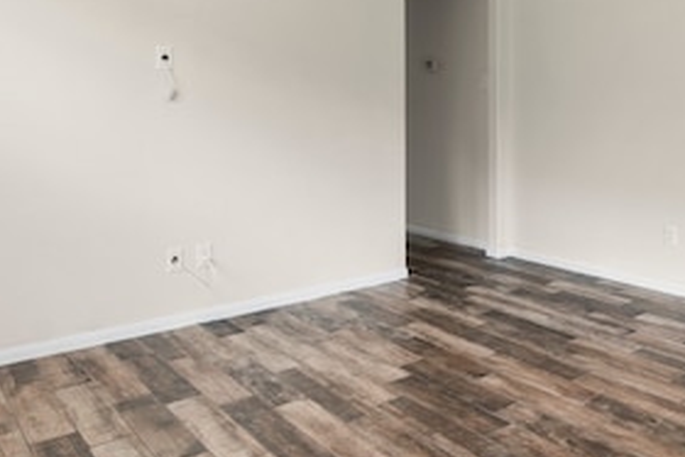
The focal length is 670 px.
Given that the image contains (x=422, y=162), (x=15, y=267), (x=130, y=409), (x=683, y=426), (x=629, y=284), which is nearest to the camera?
(x=683, y=426)

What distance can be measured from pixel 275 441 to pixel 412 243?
332cm

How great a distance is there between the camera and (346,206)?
4.47 m

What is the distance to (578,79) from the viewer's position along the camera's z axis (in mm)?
4426

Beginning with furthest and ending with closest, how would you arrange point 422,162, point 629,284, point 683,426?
point 422,162
point 629,284
point 683,426

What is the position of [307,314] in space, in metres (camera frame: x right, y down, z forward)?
(-0.16, 0.46, 4.12)

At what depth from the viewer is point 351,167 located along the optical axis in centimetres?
444

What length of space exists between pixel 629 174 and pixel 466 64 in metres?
1.72

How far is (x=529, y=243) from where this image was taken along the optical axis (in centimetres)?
504

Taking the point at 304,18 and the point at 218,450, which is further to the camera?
the point at 304,18

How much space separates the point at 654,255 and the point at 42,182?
3475 millimetres

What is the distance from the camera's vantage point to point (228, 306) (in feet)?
13.6

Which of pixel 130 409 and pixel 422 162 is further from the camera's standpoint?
pixel 422 162

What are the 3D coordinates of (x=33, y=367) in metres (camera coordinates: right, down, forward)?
(-1.37, 0.59, 3.59)

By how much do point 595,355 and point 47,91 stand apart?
294 centimetres

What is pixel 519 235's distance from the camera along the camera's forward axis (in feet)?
16.8

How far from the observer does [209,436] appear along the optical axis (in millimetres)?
2778

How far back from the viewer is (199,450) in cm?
268

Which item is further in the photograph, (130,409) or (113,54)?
(113,54)

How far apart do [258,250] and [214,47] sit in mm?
1203

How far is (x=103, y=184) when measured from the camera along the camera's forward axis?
3729 millimetres

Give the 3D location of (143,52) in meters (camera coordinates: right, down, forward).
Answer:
(-1.01, -0.95, 3.68)

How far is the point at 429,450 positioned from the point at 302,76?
2435 millimetres
